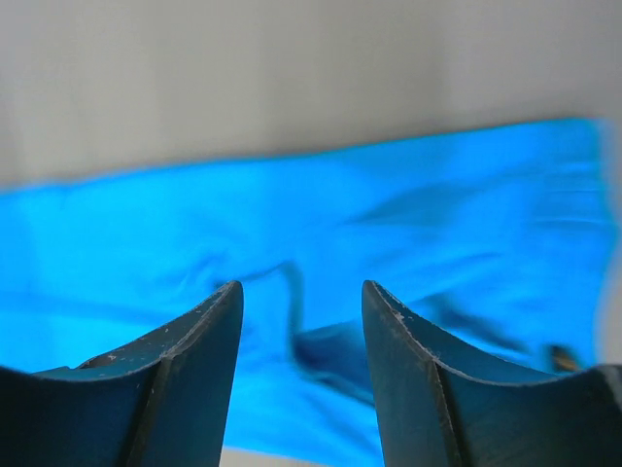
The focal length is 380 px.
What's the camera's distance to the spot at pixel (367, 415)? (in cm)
25.8 centimetres
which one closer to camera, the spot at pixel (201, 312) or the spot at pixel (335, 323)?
The spot at pixel (201, 312)
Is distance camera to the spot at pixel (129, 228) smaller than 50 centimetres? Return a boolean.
True
